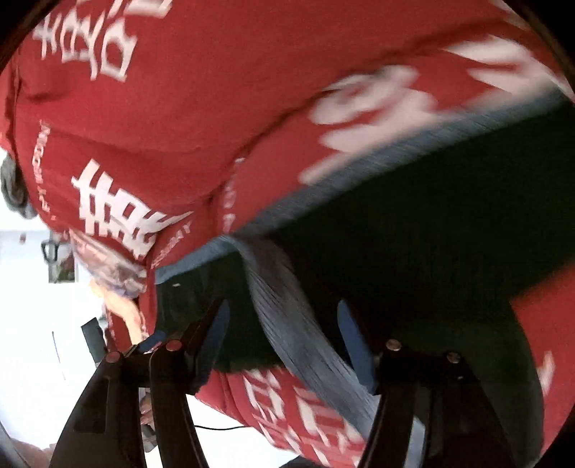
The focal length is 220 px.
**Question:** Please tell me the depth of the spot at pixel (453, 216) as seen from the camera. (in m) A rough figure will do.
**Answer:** About 0.12 m.

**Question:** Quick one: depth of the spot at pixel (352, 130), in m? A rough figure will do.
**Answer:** The camera is 0.20 m from the spot at pixel (352, 130).

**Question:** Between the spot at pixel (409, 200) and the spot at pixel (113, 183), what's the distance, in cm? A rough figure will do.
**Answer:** About 48 cm, straight-line.

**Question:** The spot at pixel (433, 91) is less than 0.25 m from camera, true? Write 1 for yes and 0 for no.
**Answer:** 1

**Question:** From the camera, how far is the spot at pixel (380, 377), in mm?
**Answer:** That's 61 mm.

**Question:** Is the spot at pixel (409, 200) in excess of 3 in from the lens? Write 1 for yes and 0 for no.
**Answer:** 1

